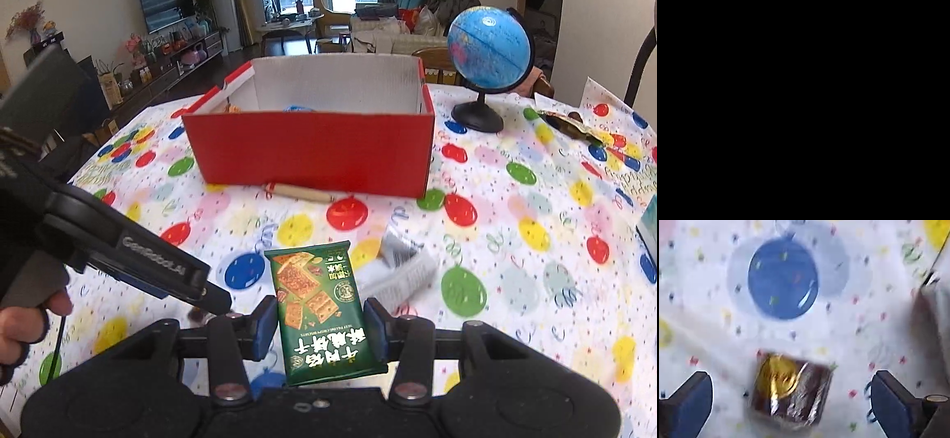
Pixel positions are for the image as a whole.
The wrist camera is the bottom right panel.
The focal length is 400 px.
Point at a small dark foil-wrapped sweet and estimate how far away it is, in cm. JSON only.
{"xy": [789, 392], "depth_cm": 18.1}
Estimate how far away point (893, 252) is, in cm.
22.9
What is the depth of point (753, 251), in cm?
21.0
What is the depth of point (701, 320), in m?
0.193
